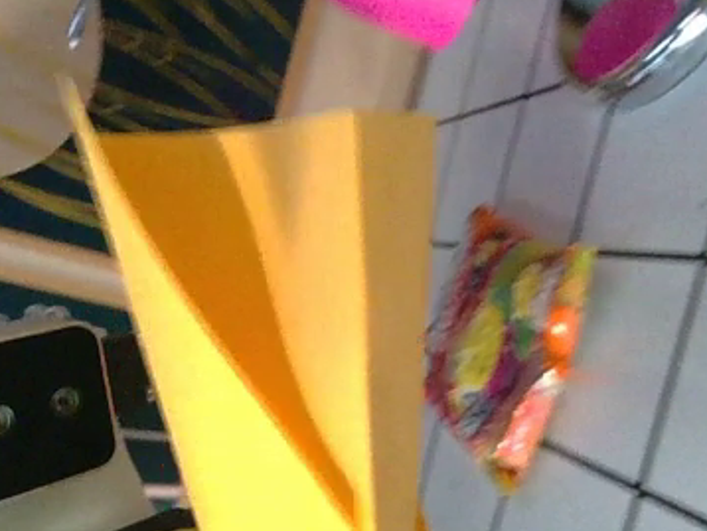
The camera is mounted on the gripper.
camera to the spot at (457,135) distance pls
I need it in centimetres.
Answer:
61.0 cm
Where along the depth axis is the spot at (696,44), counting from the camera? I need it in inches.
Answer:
14.0 in
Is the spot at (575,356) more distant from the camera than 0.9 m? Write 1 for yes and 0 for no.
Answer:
0
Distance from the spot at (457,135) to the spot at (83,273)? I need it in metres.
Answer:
0.356 m
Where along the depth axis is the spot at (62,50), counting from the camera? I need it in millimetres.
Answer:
699 mm
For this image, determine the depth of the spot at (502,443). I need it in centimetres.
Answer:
38.6 cm
